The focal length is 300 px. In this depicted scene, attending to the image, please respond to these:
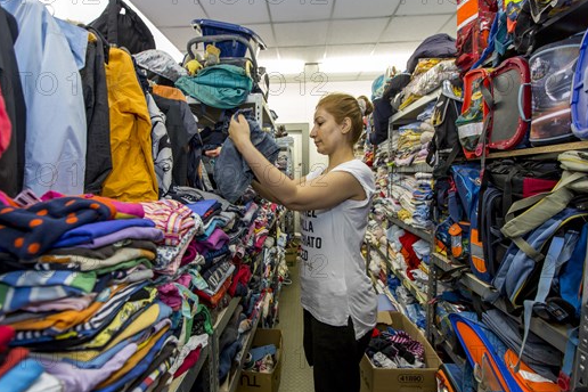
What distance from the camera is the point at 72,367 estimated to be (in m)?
0.43

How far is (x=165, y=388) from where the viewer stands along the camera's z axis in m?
0.71

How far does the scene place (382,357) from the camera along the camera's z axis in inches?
74.9

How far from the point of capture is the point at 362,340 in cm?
144

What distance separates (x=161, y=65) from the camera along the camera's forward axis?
1.46 metres

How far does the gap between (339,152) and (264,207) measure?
1.16 m

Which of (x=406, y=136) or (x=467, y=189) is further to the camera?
(x=406, y=136)

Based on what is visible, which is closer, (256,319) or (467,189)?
(467,189)

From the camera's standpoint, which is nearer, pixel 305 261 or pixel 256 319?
pixel 305 261

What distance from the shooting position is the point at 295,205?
1287 mm

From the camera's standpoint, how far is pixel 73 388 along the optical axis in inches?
16.1

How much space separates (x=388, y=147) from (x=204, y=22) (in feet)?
7.06

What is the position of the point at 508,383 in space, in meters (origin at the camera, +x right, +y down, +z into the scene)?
(0.77, 0.68, 1.10)

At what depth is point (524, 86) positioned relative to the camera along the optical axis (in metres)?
1.22

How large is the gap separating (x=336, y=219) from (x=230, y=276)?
55 centimetres

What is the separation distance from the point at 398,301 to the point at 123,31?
9.42 feet

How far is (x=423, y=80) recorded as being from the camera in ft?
6.89

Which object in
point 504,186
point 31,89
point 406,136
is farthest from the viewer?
point 406,136

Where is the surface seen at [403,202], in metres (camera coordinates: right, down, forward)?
(0.96, 0.06, 2.70)

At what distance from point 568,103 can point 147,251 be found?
1.35m

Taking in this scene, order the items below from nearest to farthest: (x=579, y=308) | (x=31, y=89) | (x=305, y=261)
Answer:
(x=31, y=89) < (x=579, y=308) < (x=305, y=261)

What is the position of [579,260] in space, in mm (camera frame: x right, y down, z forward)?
(878, 201, 966)

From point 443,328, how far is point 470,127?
3.68 ft
